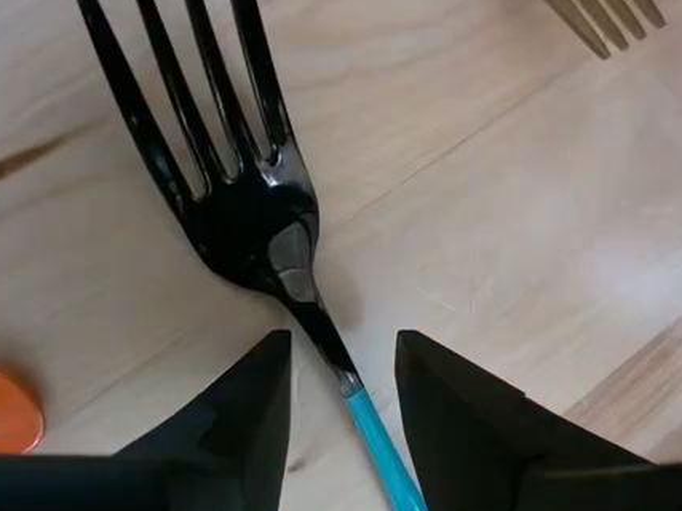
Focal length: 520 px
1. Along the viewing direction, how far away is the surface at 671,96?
I'd say 14.2 centimetres.
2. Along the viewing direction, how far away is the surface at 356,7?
I'd say 9.5 centimetres.
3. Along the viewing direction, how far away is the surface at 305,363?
I'd say 11.5 centimetres.
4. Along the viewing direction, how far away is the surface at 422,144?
I'd say 11.1 centimetres.
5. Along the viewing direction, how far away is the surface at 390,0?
I'd say 9.7 centimetres.
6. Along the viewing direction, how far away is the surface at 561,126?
I'd say 12.8 centimetres.
